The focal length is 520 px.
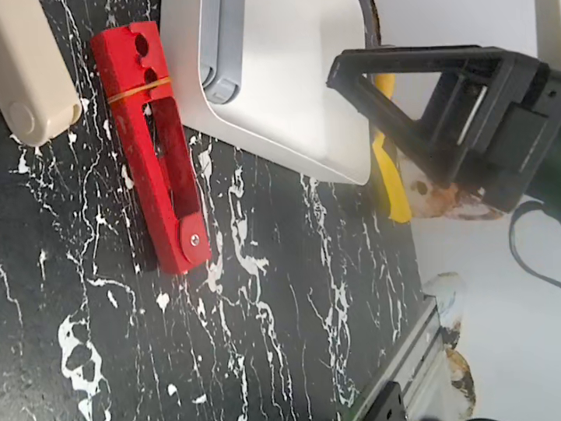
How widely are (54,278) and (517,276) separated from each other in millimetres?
657

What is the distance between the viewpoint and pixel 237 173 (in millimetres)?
403

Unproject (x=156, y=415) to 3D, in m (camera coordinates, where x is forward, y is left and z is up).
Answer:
(0.313, 0.076, -0.113)

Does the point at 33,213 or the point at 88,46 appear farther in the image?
the point at 88,46

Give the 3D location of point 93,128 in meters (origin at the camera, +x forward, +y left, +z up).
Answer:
(0.279, 0.107, 0.044)

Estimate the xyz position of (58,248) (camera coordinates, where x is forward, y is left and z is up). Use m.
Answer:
(0.255, 0.115, -0.019)

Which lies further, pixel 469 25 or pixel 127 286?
pixel 469 25

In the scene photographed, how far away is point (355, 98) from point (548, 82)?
8.1cm

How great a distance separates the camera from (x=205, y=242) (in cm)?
31.9

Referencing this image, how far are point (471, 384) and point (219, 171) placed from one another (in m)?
0.590

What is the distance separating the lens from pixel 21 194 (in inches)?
9.29

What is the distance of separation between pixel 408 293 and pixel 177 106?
19.61 inches

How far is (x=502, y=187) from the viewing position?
27.2cm

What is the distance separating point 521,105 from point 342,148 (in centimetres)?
26.5

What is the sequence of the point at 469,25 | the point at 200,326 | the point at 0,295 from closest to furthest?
the point at 0,295 → the point at 200,326 → the point at 469,25

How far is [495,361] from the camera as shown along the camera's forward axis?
2.665 feet

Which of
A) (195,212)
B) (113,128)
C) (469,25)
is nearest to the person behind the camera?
(113,128)

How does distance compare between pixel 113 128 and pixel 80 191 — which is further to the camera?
pixel 113 128

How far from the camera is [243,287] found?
1.316 ft

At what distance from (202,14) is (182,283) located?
6.40 inches

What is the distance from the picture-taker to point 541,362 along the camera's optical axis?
2.575 feet

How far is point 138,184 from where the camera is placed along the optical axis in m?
0.302

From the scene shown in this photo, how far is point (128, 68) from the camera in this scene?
0.280 meters
